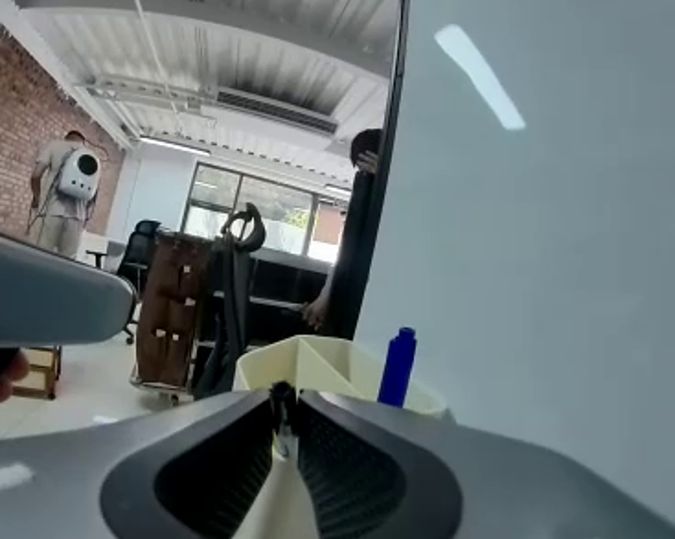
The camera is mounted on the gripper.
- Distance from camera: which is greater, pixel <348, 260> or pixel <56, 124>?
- pixel <56, 124>
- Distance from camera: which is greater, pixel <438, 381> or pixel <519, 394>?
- pixel <438, 381>
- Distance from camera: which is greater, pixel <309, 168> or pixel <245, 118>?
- pixel <309, 168>
